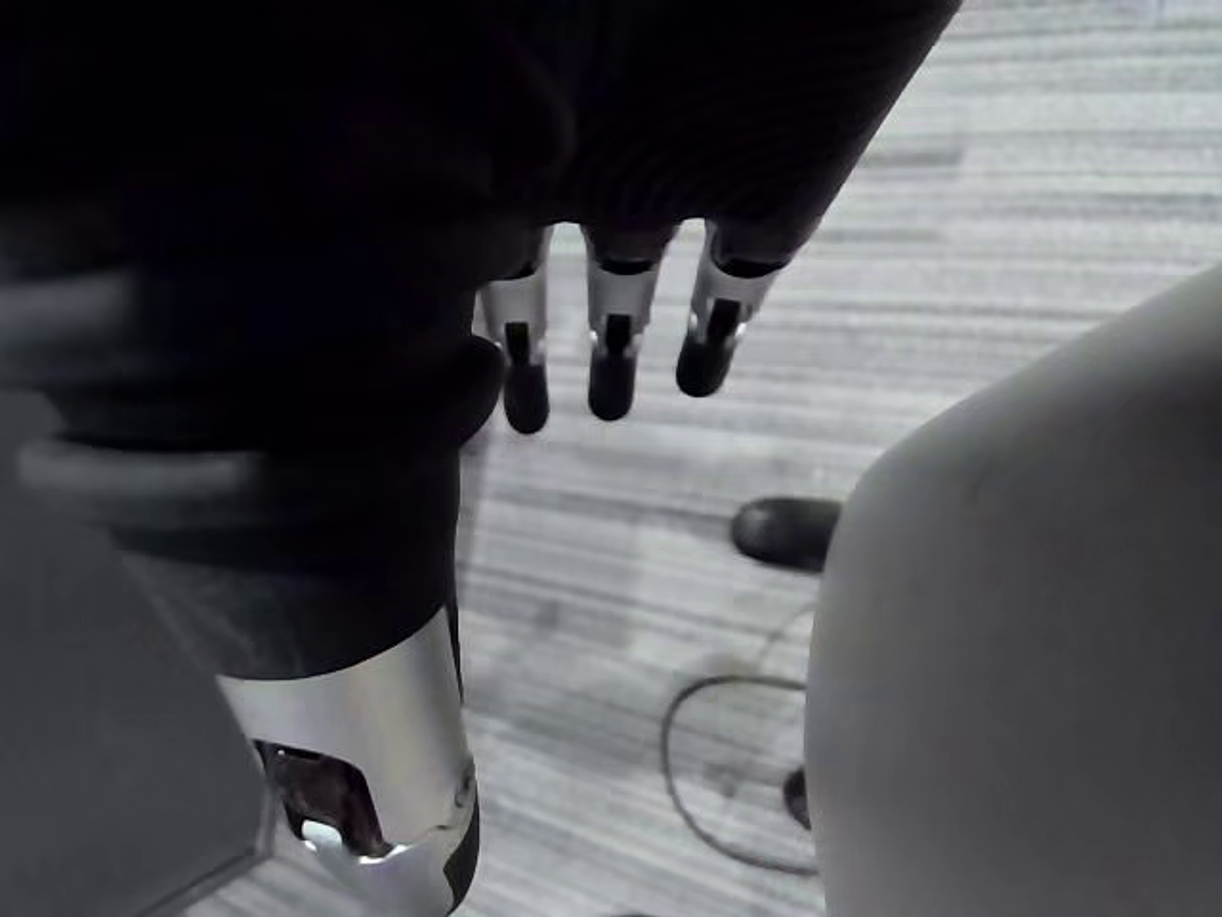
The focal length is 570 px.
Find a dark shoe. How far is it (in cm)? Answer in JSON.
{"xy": [778, 530], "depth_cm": 55.2}
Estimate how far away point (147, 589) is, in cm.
6.1
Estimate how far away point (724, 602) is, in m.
0.566
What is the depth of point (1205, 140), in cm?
45.9
